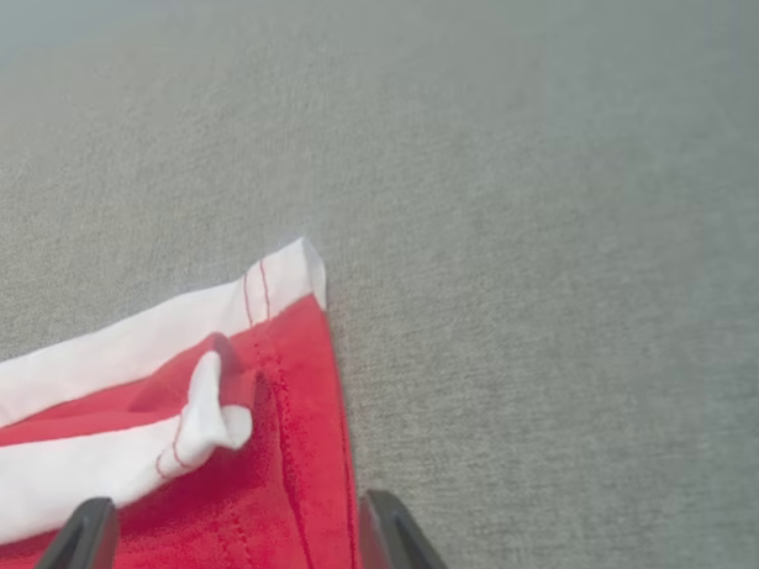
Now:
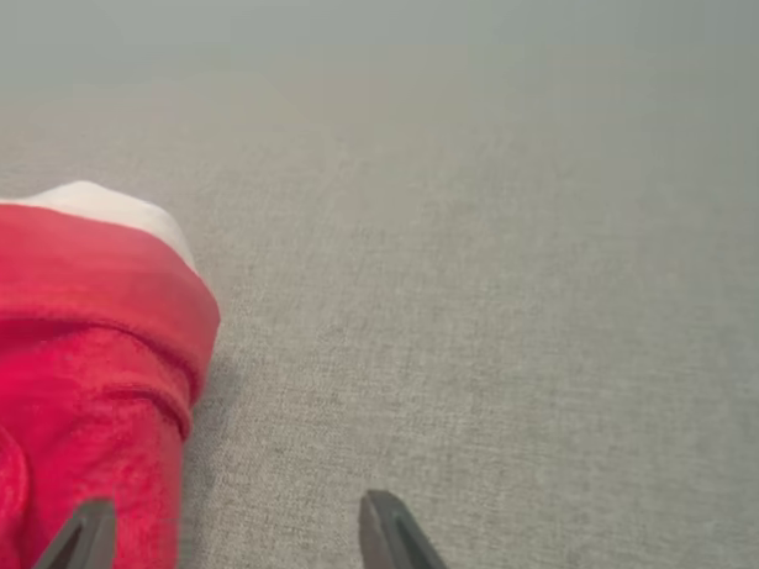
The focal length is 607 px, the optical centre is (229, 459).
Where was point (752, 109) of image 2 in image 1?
out of view
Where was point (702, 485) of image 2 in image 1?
[440, 292]
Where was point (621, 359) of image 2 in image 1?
[364, 202]
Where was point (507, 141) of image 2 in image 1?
[267, 29]
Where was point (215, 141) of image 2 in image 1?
[25, 133]
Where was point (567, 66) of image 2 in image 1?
out of view
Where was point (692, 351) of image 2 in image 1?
[427, 169]
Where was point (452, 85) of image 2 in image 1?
out of view
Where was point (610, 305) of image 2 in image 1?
[354, 154]
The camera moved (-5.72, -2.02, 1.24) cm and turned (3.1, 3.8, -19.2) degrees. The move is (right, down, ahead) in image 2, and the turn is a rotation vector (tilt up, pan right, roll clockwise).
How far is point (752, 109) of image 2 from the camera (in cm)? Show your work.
Match in image 1: out of view, so can't triangulate
Estimated depth ≈ 22.5 cm
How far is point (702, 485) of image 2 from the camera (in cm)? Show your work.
Match in image 1: (440, 292)
Lens distortion: too large to triangulate
Estimated depth ≈ 13.2 cm
